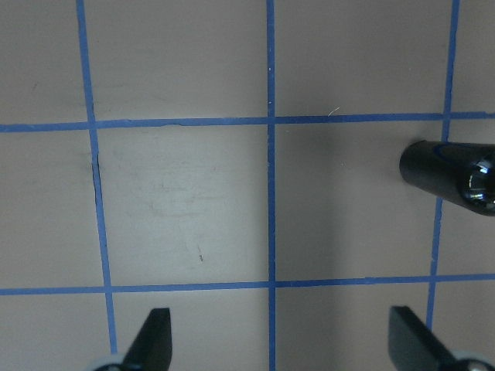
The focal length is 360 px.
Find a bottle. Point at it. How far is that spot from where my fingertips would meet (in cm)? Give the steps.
Where the fingertips would meet: at (277, 315), depth ≈ 16.0 cm
Bottle: at (456, 171), depth ≈ 36.1 cm
Forward = object depth - fingertip depth = 36.1 - 16.0 = 20.1 cm
Right of the fingertips ≈ 19.6 cm
Down from the fingertips ≈ -7.1 cm
Straight-line distance = √(forward² + right² + down²) = √(20.1² + 19.6² + (-7.1)²) = 29.0 cm
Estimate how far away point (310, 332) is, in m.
0.544
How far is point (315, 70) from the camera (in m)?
0.472
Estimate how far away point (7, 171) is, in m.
0.486
